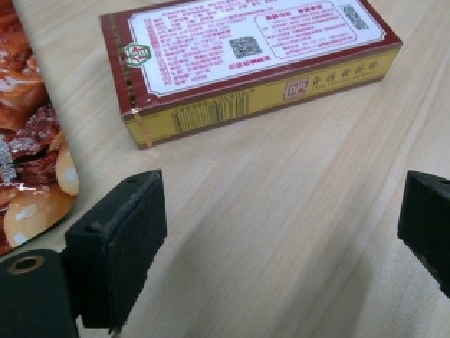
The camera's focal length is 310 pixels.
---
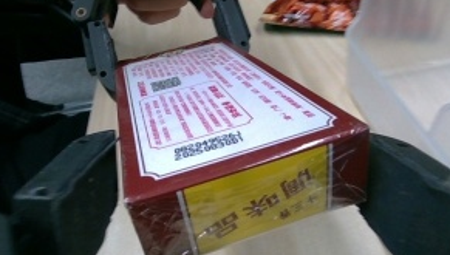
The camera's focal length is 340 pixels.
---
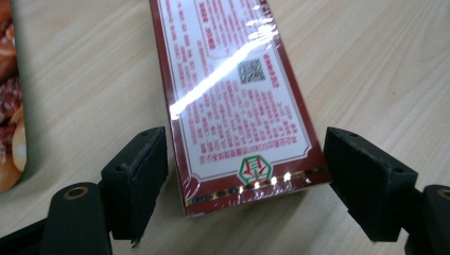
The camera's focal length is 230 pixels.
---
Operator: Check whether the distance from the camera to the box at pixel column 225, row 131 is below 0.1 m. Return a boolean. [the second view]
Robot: True
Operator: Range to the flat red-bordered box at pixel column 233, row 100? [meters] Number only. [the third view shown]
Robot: 0.100
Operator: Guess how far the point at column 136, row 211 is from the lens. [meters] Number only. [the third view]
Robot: 0.067
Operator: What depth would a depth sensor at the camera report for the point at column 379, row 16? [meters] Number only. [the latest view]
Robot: 0.150
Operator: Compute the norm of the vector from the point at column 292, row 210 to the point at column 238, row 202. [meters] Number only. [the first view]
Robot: 0.022
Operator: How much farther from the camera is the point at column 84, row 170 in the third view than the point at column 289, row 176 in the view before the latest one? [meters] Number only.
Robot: 0.036
